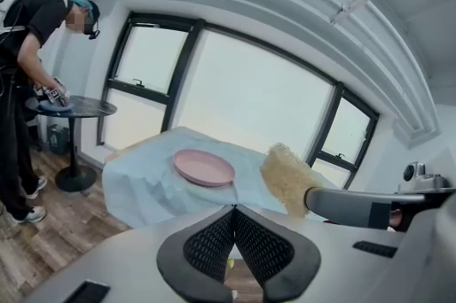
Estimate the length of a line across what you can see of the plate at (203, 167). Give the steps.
True size: about 24.1 cm
Edges: (173, 159), (233, 179)
Size in pixels = sqrt((233 - 173)^2 + (179 - 159)^2) = 63 px
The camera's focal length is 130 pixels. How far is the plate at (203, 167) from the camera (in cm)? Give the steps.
Depth = focal length * true size / size in pixels = 130 * 24.1 / 63 = 49.7 cm
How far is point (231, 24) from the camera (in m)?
1.036
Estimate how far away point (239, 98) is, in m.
1.322
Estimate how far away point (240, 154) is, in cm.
87.2
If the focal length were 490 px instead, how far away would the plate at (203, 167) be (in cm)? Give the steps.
Depth = focal length * true size / size in pixels = 490 * 24.1 / 63 = 187.4 cm
